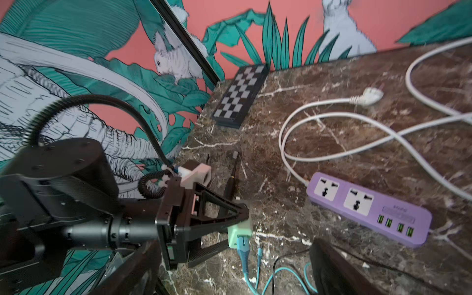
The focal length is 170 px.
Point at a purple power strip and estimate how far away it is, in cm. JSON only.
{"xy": [390, 216], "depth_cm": 24.3}
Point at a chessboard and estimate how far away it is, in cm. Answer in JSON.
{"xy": [230, 113], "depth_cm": 56.1}
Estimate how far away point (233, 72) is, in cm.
74.1
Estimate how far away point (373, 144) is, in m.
0.317
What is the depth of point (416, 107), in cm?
31.6
